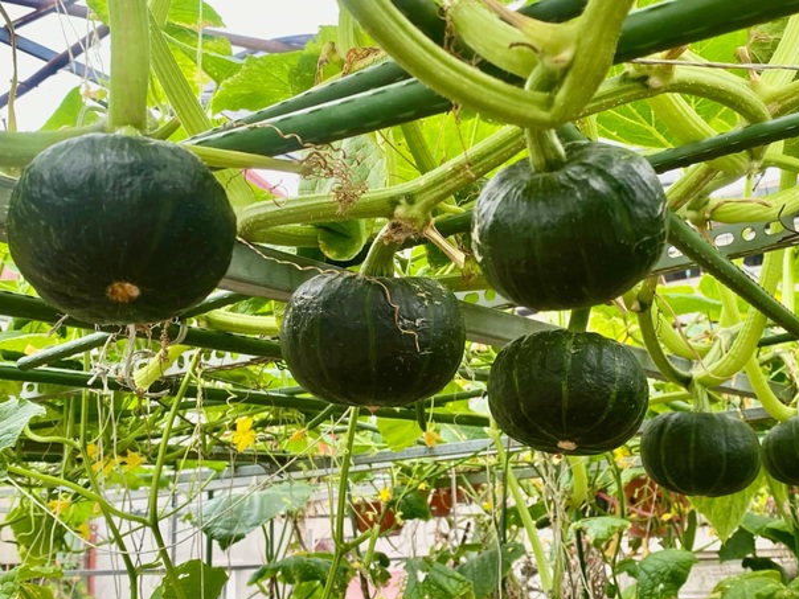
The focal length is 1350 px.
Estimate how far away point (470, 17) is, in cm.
99.7
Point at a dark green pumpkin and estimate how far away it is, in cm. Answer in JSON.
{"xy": [121, 229], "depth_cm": 97.4}
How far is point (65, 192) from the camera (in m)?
0.977
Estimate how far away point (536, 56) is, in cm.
97.3
